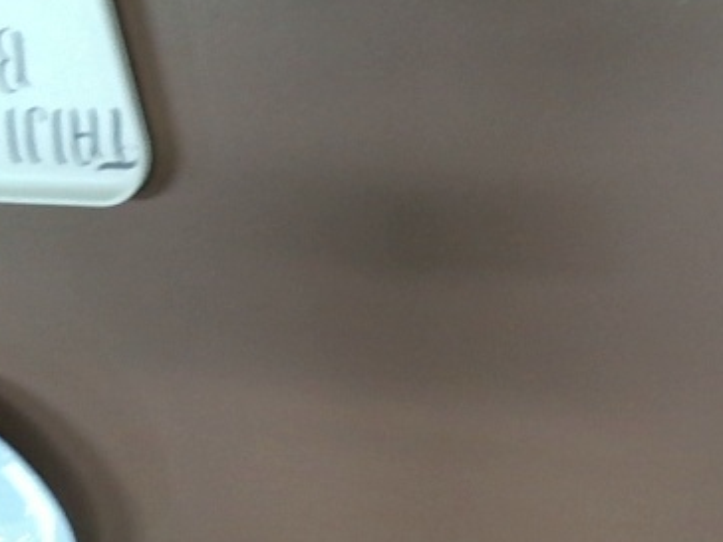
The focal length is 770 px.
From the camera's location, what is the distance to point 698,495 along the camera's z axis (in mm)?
373

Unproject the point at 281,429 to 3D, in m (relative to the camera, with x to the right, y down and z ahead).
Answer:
(-0.047, 0.096, 0.462)

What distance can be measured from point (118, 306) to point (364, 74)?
215 millimetres

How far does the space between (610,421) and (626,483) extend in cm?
4.1

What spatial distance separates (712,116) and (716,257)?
6.1 cm

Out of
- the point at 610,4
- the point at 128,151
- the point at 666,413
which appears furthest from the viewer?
the point at 128,151

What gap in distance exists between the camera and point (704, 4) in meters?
0.28

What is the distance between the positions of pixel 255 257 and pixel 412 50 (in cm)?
14.0

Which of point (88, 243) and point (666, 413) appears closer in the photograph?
point (666, 413)

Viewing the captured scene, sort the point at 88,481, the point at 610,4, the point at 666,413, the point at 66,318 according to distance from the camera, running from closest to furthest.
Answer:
the point at 610,4
the point at 666,413
the point at 66,318
the point at 88,481

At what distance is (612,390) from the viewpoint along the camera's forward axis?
36.6 cm

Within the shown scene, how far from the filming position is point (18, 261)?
0.48 m

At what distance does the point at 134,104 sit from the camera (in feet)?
1.29

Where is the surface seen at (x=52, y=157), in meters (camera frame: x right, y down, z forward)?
(-0.161, -0.058, 0.432)

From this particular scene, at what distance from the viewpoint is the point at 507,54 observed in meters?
0.32

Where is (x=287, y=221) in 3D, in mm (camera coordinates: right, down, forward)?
(-36, -24, 396)

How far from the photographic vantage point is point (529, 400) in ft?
1.27

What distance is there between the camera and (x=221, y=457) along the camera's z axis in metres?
0.49

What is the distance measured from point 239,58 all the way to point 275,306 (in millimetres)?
129

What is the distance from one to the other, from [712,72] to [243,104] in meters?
0.21

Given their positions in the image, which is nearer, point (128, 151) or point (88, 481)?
point (128, 151)

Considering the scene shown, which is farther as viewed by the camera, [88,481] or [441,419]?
[88,481]

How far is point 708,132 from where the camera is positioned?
30.0cm
